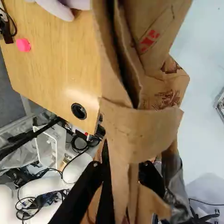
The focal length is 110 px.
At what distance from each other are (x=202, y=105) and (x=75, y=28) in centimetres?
102.8

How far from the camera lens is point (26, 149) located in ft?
5.233

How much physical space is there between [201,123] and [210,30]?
27.87 inches

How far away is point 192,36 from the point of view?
0.725 m

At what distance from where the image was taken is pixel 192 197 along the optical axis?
1.449 metres

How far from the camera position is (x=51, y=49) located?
0.452 metres

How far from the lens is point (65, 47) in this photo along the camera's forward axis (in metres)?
0.417

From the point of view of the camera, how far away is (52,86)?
55.2 cm

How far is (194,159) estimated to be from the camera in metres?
1.142

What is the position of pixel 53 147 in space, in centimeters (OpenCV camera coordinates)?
(-54.6, 33.6, 109.4)

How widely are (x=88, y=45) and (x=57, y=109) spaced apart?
394 mm

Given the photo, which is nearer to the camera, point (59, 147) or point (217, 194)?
point (59, 147)

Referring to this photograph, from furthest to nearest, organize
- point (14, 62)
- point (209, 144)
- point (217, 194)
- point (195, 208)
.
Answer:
point (195, 208) → point (217, 194) → point (209, 144) → point (14, 62)

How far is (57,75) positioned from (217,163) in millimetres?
1580

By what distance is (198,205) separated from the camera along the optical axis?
1.410 metres

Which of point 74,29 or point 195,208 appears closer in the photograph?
point 74,29

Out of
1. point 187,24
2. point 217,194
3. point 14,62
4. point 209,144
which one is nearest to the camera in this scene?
point 14,62

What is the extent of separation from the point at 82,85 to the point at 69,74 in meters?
0.072

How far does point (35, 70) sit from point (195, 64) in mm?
1004

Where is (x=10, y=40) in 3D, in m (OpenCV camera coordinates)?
(-0.431, -0.306, 0.508)

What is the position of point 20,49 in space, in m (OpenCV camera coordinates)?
(-0.378, -0.259, 0.497)

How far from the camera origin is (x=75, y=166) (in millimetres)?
781

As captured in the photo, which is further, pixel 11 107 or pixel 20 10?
pixel 11 107
